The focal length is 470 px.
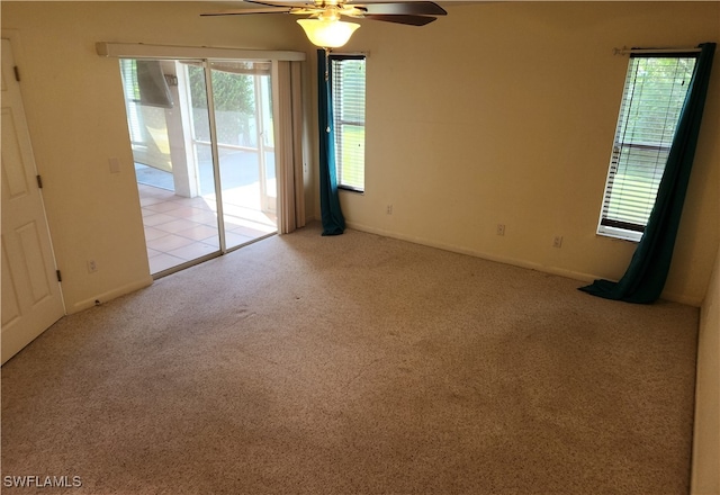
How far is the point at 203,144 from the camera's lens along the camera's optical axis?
587cm

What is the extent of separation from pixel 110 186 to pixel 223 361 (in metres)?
1.75

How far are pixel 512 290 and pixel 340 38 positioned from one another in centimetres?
288

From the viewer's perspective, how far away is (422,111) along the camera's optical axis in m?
4.84

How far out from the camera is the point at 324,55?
514cm

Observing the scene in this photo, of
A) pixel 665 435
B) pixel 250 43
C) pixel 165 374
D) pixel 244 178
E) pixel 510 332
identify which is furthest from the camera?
pixel 244 178

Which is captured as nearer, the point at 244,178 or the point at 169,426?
the point at 169,426

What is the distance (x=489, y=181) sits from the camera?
4.68 metres

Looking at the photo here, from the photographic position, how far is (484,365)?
3.16 meters

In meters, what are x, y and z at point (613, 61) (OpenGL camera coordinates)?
(2.04, 1.50, -3.80)

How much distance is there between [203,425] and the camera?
2586 mm

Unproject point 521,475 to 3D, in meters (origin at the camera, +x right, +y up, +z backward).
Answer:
(0.79, -1.11, -2.30)

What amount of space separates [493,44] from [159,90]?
3.67 m

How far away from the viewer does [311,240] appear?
5.42 m

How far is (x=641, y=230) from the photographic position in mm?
4113

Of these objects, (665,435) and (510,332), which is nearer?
(665,435)

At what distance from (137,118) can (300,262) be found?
2491mm

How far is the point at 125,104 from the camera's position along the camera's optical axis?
370 cm

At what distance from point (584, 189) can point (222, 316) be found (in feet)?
10.8

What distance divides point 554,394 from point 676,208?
1.97m

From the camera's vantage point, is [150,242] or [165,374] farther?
[150,242]

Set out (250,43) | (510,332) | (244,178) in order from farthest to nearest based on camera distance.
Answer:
(244,178) > (250,43) > (510,332)

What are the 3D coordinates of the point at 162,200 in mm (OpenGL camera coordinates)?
(-2615, 618, -6266)
